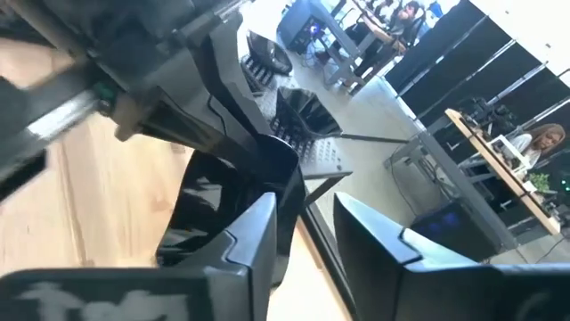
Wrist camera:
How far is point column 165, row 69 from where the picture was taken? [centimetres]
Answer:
Approximately 11 cm.
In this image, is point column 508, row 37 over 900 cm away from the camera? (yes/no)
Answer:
No
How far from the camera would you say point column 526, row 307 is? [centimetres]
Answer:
Around 4 cm.
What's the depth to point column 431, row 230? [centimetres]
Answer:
It's about 244 cm away.
